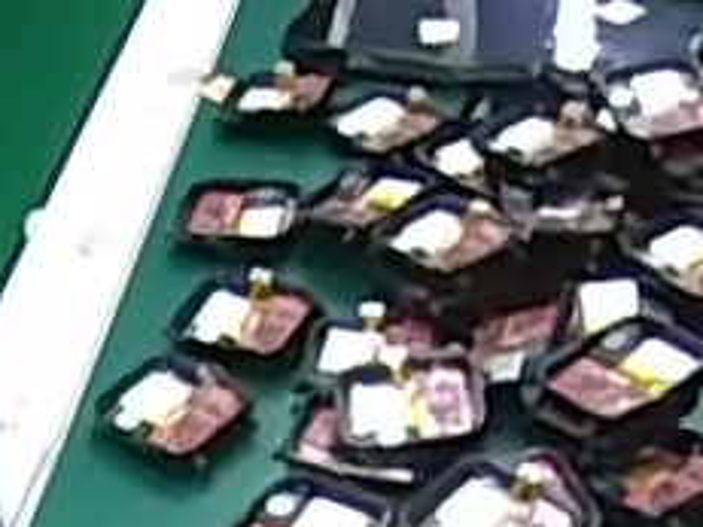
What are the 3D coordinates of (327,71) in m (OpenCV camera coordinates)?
(-0.010, -0.074, 0.718)

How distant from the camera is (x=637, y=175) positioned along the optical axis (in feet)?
2.038

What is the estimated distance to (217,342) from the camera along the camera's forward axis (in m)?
0.588

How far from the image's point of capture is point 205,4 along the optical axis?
0.893 metres

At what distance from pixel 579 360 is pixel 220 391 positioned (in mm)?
109

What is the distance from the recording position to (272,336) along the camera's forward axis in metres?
0.593

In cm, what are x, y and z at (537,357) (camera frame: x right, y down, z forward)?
(5.4, 2.7, 55.5)

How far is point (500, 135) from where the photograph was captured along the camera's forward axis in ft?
2.120

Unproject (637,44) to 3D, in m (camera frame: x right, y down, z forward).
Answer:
(0.110, -0.085, 0.719)

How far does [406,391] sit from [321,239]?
78 millimetres

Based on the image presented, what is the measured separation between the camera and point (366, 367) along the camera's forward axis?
1.812ft

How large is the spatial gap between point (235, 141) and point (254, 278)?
0.321 feet

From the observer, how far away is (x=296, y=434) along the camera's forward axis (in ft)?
1.783

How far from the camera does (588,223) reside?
2.016 ft

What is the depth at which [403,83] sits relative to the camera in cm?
70.9
